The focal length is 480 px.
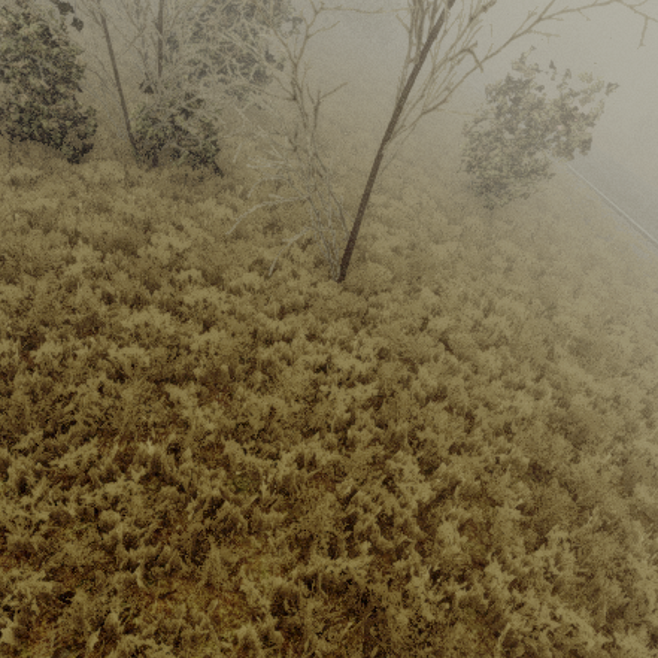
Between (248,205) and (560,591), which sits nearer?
(560,591)

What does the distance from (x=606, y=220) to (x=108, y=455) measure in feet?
66.1

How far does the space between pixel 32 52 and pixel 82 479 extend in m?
7.61

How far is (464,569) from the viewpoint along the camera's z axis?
18.8ft

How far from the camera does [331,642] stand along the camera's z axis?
15.6 ft

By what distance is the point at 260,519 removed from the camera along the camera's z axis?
17.8 feet

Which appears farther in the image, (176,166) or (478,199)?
(478,199)

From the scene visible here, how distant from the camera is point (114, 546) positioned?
16.8 ft

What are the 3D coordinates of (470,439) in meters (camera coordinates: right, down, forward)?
(2.17, 1.67, 7.07)

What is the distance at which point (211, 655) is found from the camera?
452cm

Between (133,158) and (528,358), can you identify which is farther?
(133,158)

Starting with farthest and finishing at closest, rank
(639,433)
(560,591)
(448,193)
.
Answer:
(448,193) → (639,433) → (560,591)

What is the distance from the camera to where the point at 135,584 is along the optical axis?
16.0 feet

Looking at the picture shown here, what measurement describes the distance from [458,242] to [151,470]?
9.87 metres

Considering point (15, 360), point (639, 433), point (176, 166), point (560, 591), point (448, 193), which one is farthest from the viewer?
point (448, 193)

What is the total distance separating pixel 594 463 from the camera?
679cm

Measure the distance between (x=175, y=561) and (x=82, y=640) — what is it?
90 centimetres

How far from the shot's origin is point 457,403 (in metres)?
7.89

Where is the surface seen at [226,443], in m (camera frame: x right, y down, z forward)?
(-1.18, 1.35, 5.83)

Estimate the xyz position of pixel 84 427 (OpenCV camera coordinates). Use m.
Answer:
(-2.78, 1.13, 5.88)

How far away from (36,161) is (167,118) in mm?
2672

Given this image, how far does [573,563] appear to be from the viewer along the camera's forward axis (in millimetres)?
5984
